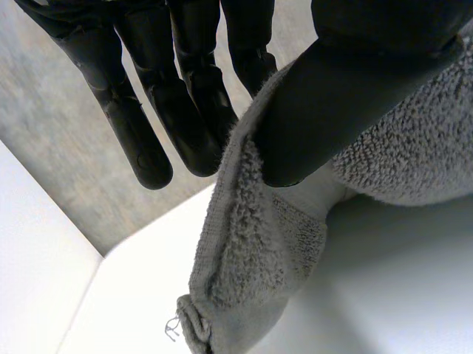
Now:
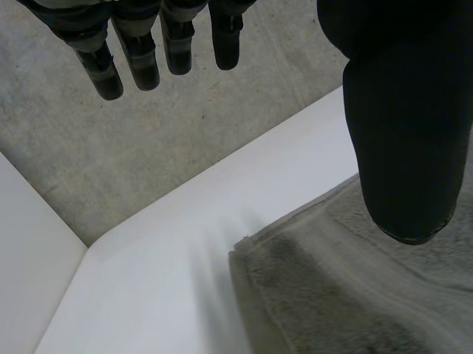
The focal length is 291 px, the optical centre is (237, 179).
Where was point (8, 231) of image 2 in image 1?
[31, 242]
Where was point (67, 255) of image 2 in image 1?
[84, 264]
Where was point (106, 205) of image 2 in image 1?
[120, 216]
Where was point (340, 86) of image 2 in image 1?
hidden
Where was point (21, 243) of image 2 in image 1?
[42, 253]
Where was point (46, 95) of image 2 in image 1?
[65, 112]
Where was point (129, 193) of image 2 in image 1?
[143, 204]
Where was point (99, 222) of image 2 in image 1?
[114, 232]
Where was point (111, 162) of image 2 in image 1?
[125, 175]
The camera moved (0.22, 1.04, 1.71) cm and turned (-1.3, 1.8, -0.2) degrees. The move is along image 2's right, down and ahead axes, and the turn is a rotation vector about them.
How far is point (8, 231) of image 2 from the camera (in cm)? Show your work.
Match in image 1: (31, 242)
Lens distortion: small
Without the rotation = (31, 242) rotated by (1.3, -1.8, 0.2) degrees = (18, 236)
Shift in x = 18 − 8 = 10 px
Pixels from centre = 18 − 237 = -219 px
Depth = (focal length × move right − pixels from centre × move ahead) / shift = (291 × 0.22 − (-219) × 1.71) / 10 = (64.02 − (-374.49)) / 10 = 438.51 / 10 = 43.9 cm
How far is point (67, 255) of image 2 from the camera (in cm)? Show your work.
Match in image 1: (84, 264)
Lens distortion: small
Without the rotation = (84, 264) rotated by (1.3, -1.8, 0.2) degrees = (73, 258)
Shift in x = 73 − 67 = 6 px, too small to triangulate
Depth by eye ≈ 53.0 cm
